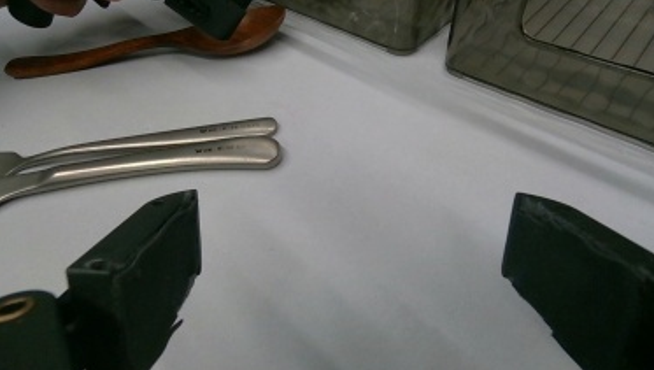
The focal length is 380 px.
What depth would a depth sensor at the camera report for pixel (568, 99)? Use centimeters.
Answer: 17.7 centimetres
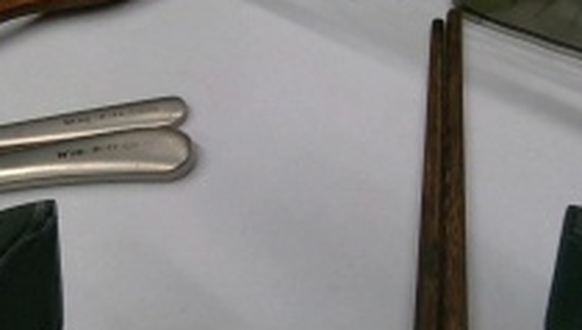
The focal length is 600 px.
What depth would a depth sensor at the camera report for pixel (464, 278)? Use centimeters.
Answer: 14.4 centimetres
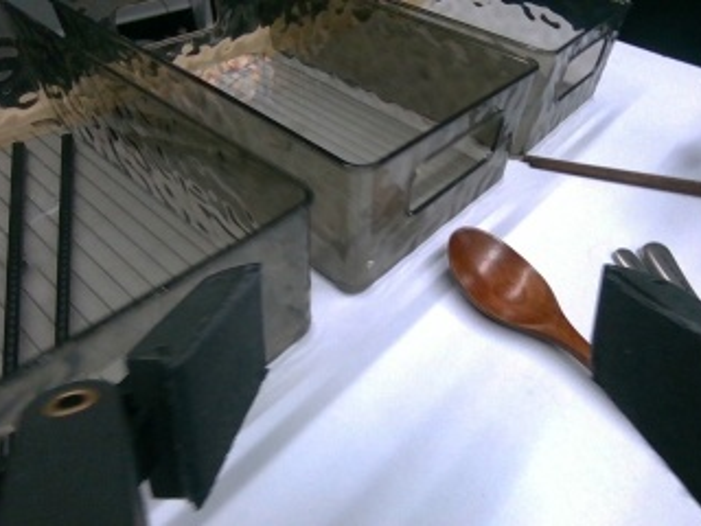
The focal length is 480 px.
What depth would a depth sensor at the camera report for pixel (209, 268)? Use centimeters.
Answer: 13.9 centimetres
